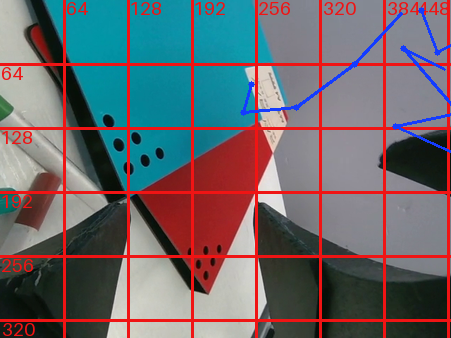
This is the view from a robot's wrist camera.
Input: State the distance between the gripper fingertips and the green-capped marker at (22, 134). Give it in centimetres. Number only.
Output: 9.4
